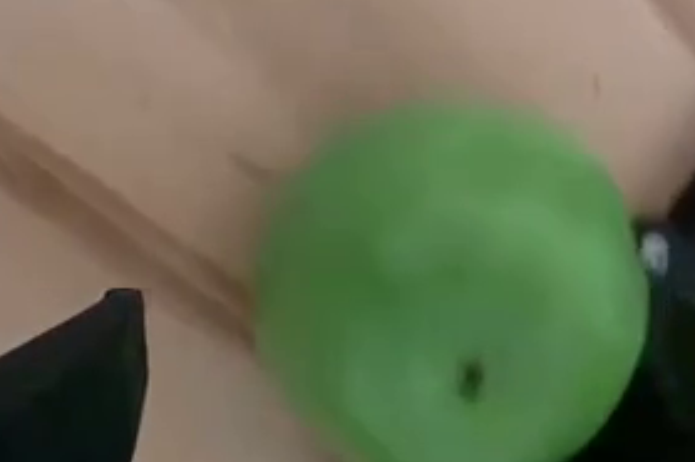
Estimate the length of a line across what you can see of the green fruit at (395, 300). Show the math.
Real span ≈ 8.3 cm
Edge pixels: (256, 300), (646, 300)
Span in the image = 646 - 256 = 390 px
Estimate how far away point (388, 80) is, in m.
0.206
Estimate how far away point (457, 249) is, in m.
0.153
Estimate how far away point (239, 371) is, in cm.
20.0
